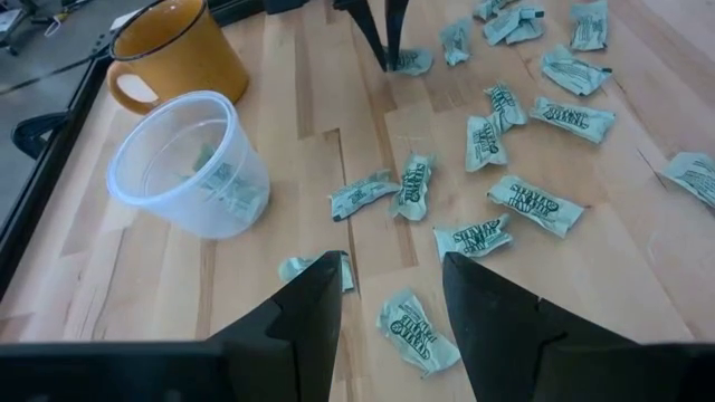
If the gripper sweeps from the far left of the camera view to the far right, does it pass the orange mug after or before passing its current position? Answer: before
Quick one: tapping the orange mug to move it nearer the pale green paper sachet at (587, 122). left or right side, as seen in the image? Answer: left
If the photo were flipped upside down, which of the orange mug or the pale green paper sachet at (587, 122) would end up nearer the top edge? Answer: the pale green paper sachet
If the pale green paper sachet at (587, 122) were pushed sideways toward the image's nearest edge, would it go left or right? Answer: right
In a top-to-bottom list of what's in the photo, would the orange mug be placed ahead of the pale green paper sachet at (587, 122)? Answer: yes
